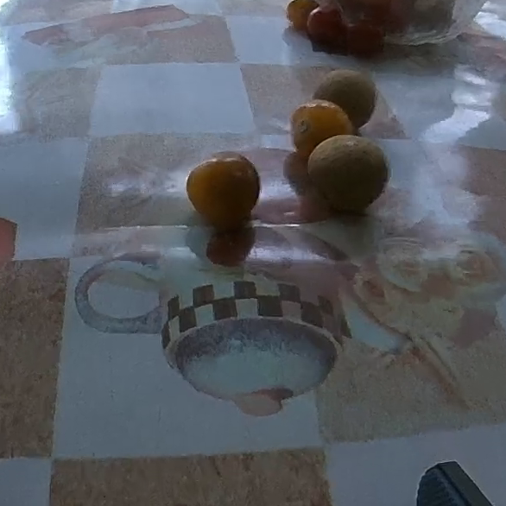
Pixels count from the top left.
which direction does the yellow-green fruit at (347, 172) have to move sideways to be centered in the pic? Left
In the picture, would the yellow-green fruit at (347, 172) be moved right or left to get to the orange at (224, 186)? Left
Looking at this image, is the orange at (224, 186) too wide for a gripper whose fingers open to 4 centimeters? No
